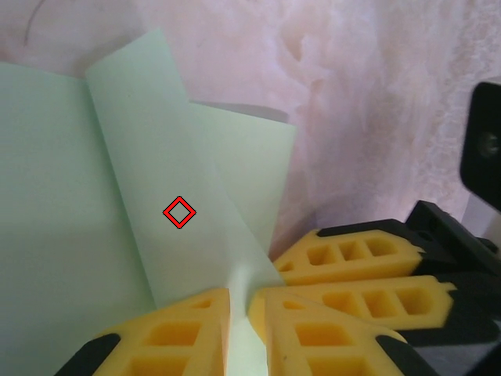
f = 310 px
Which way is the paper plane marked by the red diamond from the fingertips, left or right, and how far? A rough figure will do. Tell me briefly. About 2 cm left, I think.
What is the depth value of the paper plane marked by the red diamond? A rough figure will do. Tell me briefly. Somewhere near 8 cm.
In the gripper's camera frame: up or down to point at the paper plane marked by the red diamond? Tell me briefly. Up, in the camera frame.
